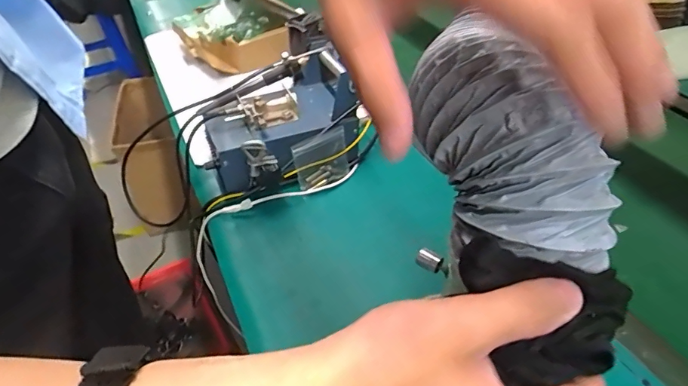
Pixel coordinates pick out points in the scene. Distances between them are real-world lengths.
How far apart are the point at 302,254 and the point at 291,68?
9.79 inches

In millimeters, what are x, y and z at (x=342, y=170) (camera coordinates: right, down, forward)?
(-1, -30, 571)

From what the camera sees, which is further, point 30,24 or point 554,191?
point 30,24

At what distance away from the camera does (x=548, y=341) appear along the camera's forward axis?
0.631 feet

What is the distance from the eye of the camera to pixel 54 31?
45.9 cm

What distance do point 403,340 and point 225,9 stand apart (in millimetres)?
783

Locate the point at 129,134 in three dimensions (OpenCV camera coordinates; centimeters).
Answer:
(-76.4, -20.8, 157.0)

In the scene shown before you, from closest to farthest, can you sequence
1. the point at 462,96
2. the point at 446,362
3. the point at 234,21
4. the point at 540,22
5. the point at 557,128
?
the point at 540,22 → the point at 446,362 → the point at 557,128 → the point at 462,96 → the point at 234,21

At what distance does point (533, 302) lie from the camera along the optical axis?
18.9cm

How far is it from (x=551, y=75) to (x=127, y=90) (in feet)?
5.567

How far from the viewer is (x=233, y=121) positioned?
537 millimetres

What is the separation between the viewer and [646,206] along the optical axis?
0.529 metres

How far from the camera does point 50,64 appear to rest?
0.457m

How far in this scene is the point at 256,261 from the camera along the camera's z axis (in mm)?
485

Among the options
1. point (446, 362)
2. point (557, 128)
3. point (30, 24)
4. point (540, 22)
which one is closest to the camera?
point (540, 22)

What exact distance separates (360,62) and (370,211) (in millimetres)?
378

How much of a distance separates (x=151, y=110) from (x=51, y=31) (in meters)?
1.235

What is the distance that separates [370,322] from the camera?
20.0 centimetres

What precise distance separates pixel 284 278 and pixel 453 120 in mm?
296

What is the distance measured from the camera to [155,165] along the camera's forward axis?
1339 mm

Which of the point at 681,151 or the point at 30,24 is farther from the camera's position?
the point at 681,151

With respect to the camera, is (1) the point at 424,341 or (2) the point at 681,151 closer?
(1) the point at 424,341

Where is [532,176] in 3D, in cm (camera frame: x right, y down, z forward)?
(8.9, -0.8, 20.7)
